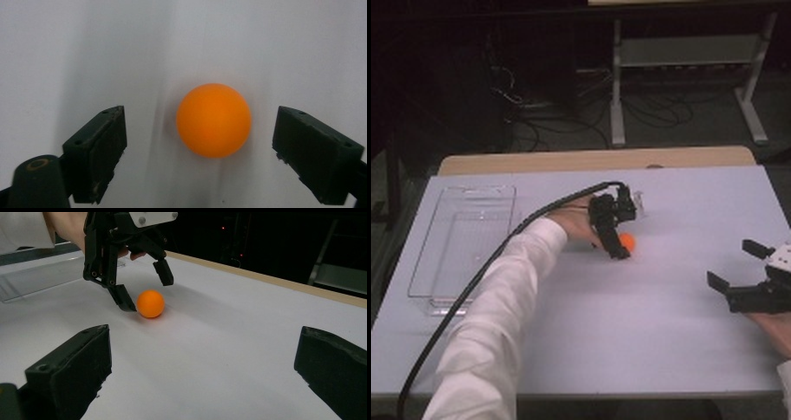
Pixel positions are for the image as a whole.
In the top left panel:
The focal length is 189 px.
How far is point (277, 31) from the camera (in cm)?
12.6
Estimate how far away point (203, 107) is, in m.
0.091
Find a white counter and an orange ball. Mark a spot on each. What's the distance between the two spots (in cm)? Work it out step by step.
White counter: pixel (65, 56), depth ≈ 14.3 cm
Orange ball: pixel (214, 120), depth ≈ 9.0 cm
Offset in the image plane ≈ 11.4 cm
Depth offset = 14.3 - 9.0 = 5.3 cm
Total distance = √(offset in the image plane² + depth offset²) = √(11.4² + 5.3²) = 12.6 cm
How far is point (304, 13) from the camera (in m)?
0.124
